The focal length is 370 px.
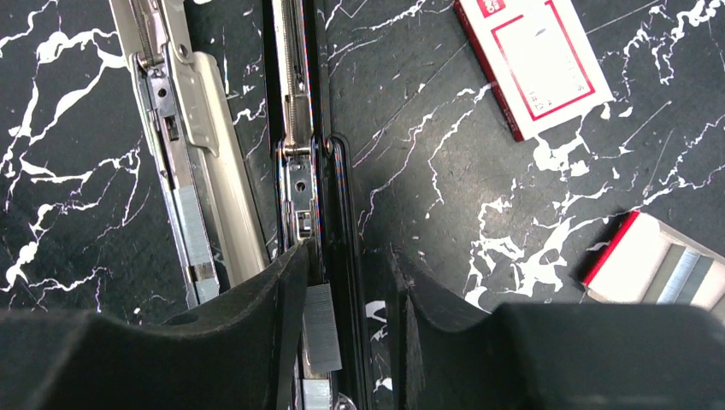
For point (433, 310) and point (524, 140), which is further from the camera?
point (524, 140)

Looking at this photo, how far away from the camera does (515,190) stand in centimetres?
16.8

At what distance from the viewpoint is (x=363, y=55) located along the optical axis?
17.2 cm

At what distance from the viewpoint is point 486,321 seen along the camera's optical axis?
4.1cm

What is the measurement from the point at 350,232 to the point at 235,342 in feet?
0.35

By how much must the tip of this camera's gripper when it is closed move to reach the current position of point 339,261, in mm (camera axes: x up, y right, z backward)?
(-6, -2, -14)

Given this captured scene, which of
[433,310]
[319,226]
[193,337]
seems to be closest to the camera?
[193,337]

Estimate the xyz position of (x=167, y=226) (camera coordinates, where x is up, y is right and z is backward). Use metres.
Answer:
(-0.009, -0.101, -0.190)

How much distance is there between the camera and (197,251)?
158 millimetres

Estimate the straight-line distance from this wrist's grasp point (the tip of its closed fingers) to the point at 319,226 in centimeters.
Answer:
1.5

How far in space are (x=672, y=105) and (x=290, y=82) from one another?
0.16 metres

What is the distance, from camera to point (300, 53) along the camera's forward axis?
14.9 cm

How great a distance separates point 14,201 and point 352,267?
0.19 m

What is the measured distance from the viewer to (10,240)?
20.3cm

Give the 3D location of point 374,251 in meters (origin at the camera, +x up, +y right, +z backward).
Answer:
(-0.020, 0.005, -0.178)

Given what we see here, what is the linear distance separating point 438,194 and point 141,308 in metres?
0.17

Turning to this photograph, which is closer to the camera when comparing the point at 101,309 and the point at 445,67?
the point at 445,67

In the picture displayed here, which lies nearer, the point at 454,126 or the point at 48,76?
the point at 454,126

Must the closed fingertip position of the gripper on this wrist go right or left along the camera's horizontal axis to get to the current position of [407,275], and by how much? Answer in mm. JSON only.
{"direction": "right", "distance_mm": 20}

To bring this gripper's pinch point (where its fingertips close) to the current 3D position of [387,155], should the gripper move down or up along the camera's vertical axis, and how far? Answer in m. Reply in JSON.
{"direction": "up", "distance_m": 0.043}

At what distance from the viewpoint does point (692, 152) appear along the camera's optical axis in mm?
157

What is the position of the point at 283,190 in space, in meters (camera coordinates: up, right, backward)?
(0.007, -0.033, -0.153)

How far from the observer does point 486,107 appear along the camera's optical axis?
0.547ft

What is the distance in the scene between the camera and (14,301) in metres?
0.20

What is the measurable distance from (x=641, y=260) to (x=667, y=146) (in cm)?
5.1

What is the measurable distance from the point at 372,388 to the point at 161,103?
16.4cm

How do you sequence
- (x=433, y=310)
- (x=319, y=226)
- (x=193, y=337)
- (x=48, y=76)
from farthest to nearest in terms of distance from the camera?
(x=48, y=76) → (x=319, y=226) → (x=433, y=310) → (x=193, y=337)
